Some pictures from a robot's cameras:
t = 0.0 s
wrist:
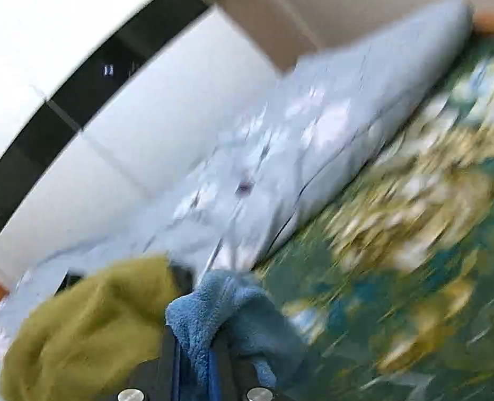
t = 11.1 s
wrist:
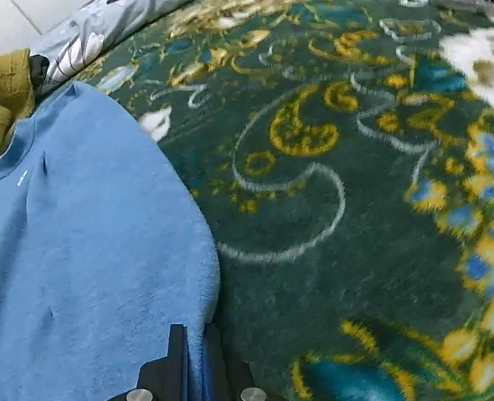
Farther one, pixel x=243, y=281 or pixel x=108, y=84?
pixel x=108, y=84
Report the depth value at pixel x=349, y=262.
0.13 metres
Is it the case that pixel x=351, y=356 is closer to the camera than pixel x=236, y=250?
yes
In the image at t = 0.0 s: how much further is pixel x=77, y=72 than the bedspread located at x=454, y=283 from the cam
1.27 metres
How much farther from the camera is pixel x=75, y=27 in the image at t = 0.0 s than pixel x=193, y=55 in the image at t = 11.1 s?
1.14 metres
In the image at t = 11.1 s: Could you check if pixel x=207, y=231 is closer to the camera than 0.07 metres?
no
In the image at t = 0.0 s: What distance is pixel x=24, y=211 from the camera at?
1.59 metres
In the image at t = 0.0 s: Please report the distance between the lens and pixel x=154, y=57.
1.61 metres
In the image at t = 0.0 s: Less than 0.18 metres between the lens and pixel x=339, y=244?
no
